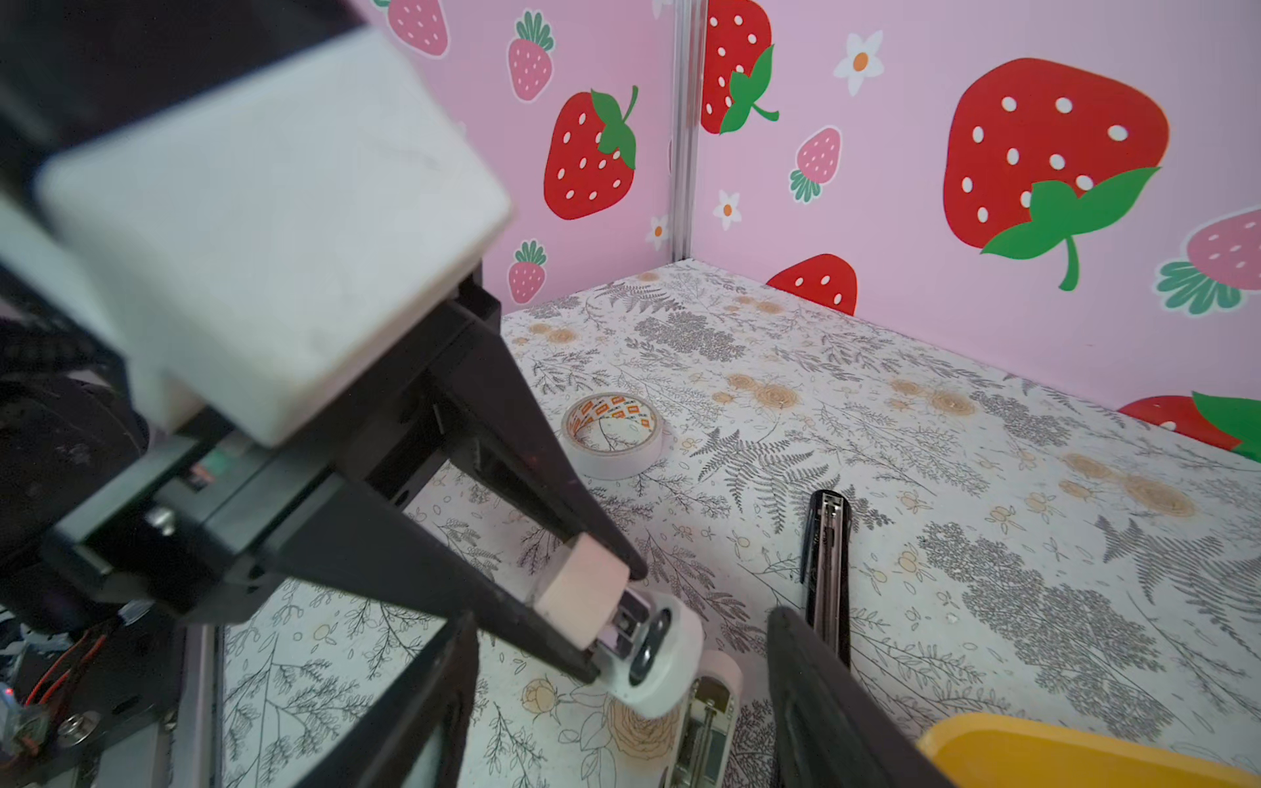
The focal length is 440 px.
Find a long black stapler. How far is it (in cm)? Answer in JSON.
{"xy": [825, 566], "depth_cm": 27.2}
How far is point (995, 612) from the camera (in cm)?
27.5
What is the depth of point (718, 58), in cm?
70.6
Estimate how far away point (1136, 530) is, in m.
0.32
